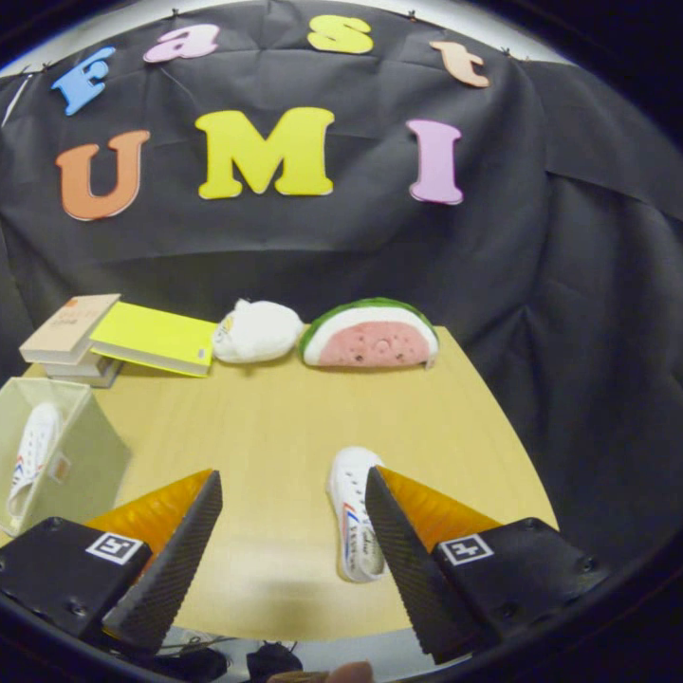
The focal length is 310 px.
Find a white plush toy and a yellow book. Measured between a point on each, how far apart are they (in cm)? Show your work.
White plush toy: pixel (258, 330), depth: about 60.1 cm
Yellow book: pixel (161, 340), depth: about 59.8 cm
Offset in the image plane: about 20.9 cm
Depth offset = 60.1 - 59.8 = 0.3 cm
Distance = sqrt(offset in the image plane^2 + depth offset^2) = sqrt(20.9^2 + 0.3^2) = 20.9 cm
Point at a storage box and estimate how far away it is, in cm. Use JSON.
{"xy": [77, 485], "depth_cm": 27.4}
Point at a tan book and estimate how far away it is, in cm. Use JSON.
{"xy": [56, 344], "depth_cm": 48.3}
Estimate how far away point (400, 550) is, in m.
0.080
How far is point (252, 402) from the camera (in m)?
0.552
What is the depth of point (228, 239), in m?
0.763
